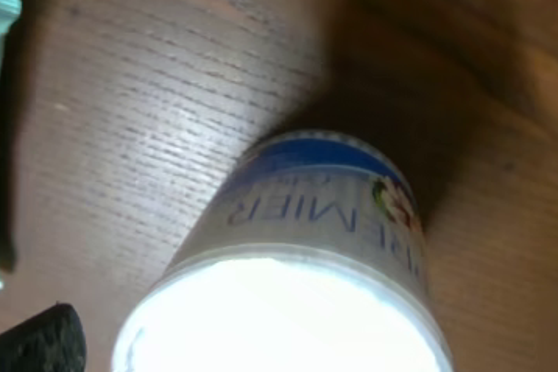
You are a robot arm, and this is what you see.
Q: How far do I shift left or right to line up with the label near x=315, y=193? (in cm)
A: left 0.4
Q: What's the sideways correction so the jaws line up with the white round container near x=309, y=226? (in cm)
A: left 0.5
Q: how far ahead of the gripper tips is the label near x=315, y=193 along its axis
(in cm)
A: 4.2
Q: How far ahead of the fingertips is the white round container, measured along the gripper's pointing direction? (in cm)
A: 2.7
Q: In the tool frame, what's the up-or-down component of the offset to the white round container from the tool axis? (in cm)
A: up 1.0
